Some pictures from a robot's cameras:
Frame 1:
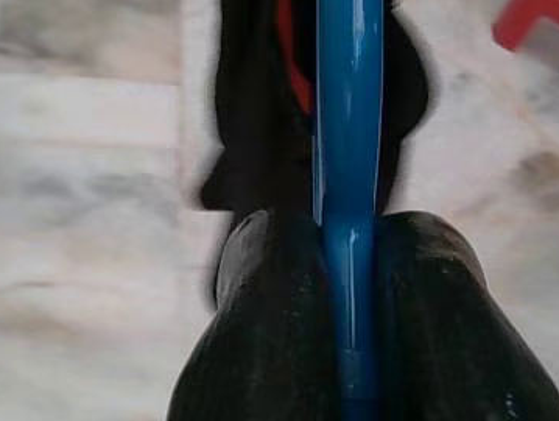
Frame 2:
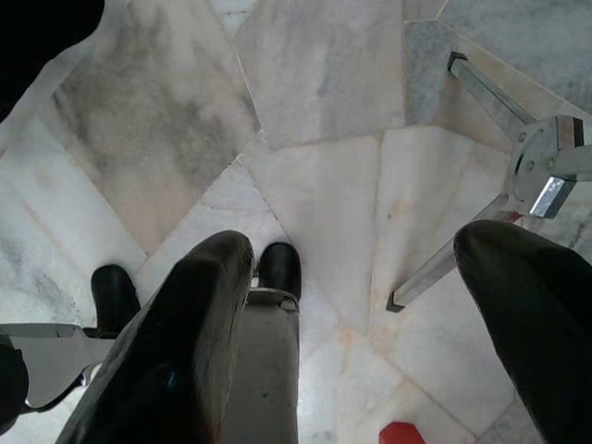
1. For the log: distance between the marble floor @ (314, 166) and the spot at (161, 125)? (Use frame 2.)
Roughly 0.265 meters.
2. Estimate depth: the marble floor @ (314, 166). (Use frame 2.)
About 0.618 meters from the camera.
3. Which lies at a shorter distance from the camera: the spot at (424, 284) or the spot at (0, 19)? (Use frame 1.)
That would be the spot at (424, 284).
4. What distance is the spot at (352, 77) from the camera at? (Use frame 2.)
Roughly 0.606 meters from the viewpoint.
